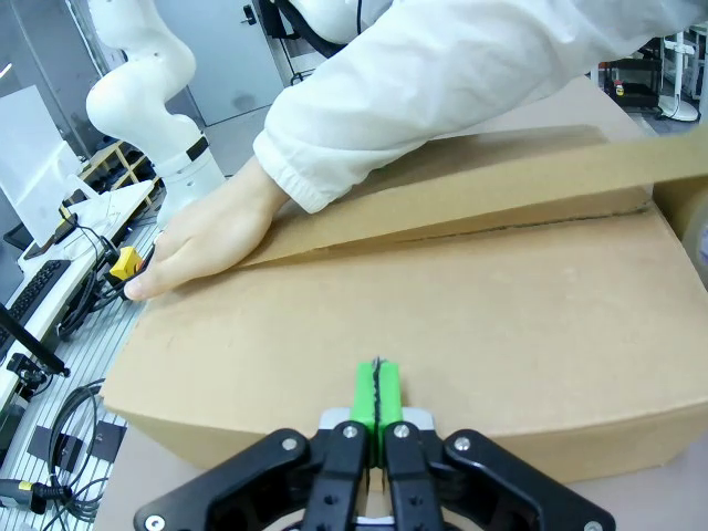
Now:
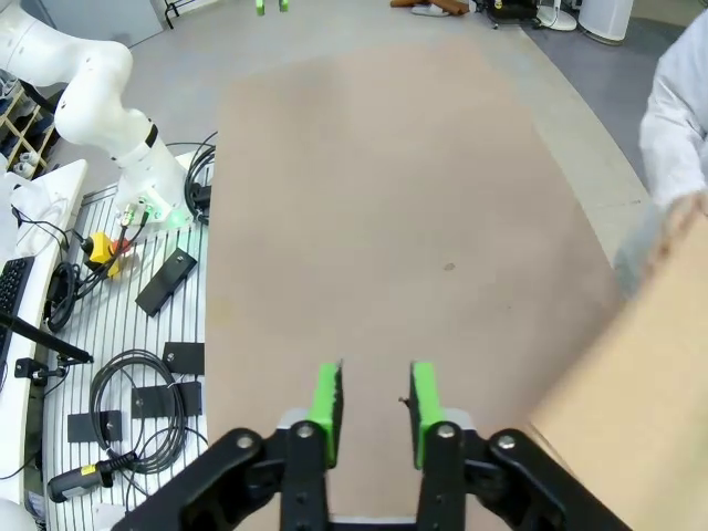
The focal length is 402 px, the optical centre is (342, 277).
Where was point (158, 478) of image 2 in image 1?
[89, 527]
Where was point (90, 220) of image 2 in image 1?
[135, 239]
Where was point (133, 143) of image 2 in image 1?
[172, 150]
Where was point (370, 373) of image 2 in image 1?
hidden
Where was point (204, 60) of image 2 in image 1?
hidden
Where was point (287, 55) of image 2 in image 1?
hidden
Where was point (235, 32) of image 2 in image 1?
hidden
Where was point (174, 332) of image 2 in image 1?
hidden
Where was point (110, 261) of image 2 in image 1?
[129, 278]
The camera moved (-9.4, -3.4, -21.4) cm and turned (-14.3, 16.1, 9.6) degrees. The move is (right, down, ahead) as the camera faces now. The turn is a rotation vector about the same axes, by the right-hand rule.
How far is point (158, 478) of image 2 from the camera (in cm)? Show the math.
Match in image 1: (89, 527)
Lens distortion: too large to triangulate
Estimated depth: about 59.7 cm
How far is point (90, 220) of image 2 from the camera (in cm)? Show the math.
Match in image 1: (135, 239)
Lens distortion: too large to triangulate
Estimated depth: about 91.0 cm
